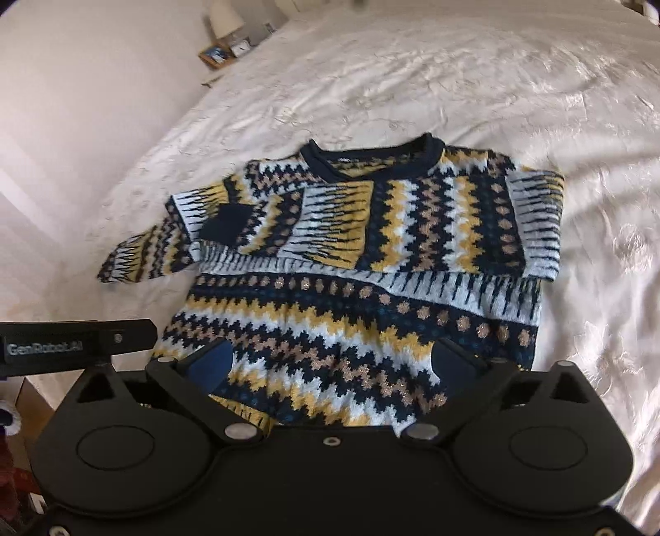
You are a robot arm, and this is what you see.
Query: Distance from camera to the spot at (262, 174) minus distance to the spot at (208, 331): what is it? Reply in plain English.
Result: 9.6 cm more distance.
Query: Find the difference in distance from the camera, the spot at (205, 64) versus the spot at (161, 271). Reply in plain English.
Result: Looks like 111.8 cm.
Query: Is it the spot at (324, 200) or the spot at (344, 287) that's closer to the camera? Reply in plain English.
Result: The spot at (344, 287) is the nearer one.
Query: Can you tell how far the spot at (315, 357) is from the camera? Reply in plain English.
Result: Roughly 25.4 cm.
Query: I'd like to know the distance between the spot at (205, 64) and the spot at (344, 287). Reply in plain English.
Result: ~201.3 cm
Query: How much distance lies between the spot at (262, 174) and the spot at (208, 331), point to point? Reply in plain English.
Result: About 22.8 cm.
